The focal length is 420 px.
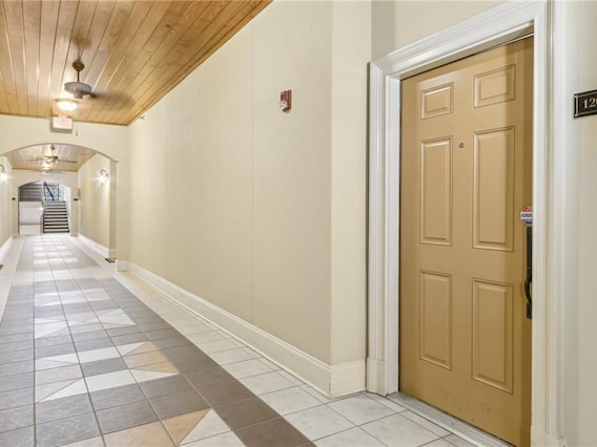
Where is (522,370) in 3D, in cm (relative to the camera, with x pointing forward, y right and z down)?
(215, 113, 74)

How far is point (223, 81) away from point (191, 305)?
2646mm

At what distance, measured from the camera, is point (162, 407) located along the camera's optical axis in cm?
261

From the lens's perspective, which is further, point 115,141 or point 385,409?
point 115,141

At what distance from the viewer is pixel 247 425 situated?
240cm

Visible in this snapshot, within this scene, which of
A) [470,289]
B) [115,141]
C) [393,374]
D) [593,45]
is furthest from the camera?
[115,141]

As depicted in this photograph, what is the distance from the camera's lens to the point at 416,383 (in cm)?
276

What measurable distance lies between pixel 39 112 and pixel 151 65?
3.57 m

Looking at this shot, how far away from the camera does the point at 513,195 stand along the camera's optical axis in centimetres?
219

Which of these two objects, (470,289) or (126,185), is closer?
(470,289)

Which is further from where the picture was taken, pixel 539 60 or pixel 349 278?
pixel 349 278

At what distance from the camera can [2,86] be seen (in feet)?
18.6

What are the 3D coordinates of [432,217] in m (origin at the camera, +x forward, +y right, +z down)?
(2.63, 0.83, -0.04)

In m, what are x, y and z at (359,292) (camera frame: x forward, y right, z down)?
(2.90, 0.42, 0.47)

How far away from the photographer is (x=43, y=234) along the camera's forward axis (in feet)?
67.3

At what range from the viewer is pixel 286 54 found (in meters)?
3.23

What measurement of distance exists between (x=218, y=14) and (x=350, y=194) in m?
2.09

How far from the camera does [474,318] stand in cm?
239

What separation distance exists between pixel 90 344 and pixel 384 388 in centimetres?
268

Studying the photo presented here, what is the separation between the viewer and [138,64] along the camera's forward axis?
4910mm

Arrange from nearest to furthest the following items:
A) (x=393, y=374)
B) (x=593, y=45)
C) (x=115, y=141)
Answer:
(x=593, y=45) < (x=393, y=374) < (x=115, y=141)

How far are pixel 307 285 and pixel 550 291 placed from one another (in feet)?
5.01

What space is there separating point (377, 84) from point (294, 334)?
6.12 ft
